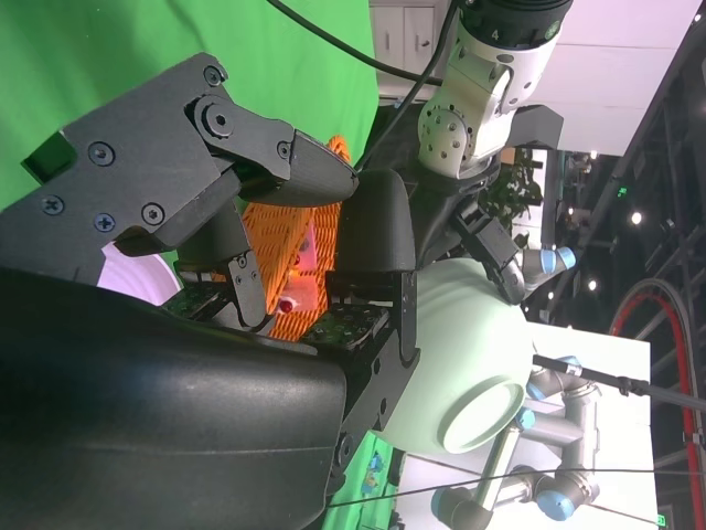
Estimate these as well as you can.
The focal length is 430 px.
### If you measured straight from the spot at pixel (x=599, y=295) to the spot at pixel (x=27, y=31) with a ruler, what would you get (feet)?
About 20 feet

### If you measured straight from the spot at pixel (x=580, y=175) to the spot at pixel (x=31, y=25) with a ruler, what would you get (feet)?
About 19 feet

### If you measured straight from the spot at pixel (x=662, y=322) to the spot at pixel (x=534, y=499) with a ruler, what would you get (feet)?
About 12 feet

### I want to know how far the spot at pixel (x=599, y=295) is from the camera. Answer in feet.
About 18 feet

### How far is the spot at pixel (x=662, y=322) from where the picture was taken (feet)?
About 14 feet

